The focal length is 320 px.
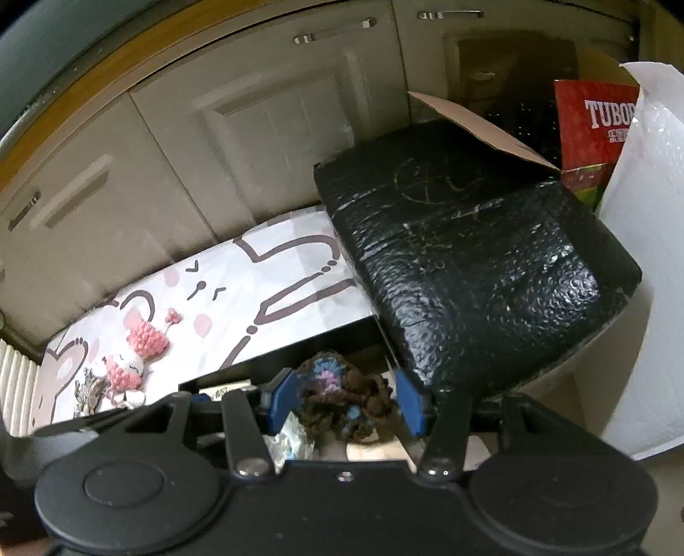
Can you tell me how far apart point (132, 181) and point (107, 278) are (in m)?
0.213

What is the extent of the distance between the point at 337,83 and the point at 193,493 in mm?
441

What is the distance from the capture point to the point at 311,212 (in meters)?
0.477

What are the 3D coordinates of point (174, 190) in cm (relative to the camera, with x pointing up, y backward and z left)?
(15.6, -39.9, 25.5)

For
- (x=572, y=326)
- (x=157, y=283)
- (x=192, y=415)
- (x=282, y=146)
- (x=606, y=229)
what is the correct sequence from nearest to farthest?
(x=192, y=415), (x=572, y=326), (x=606, y=229), (x=282, y=146), (x=157, y=283)

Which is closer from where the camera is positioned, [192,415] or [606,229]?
[192,415]

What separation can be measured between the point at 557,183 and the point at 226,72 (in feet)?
1.328

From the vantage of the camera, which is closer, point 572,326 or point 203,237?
point 572,326

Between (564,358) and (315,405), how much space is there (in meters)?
0.205

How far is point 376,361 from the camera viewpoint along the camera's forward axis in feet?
1.010

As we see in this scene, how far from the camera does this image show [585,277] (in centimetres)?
21.8

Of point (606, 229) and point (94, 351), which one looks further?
point (94, 351)

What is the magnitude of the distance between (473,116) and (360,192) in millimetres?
190

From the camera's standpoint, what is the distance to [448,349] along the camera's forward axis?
229 mm

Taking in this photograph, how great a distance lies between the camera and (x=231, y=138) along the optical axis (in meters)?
0.372

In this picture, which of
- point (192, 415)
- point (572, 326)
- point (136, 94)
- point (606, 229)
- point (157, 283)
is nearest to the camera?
point (192, 415)

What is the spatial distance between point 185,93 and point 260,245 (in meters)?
0.250

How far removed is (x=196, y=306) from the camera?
0.421 meters

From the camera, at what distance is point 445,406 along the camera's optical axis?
84mm

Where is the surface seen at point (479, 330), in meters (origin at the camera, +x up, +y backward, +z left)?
(-0.025, -0.229, -0.100)

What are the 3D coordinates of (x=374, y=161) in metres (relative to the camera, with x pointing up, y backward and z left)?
(0.170, -0.376, -0.033)

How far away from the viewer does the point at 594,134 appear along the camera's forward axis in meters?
0.257

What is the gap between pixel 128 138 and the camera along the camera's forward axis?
1.018 ft
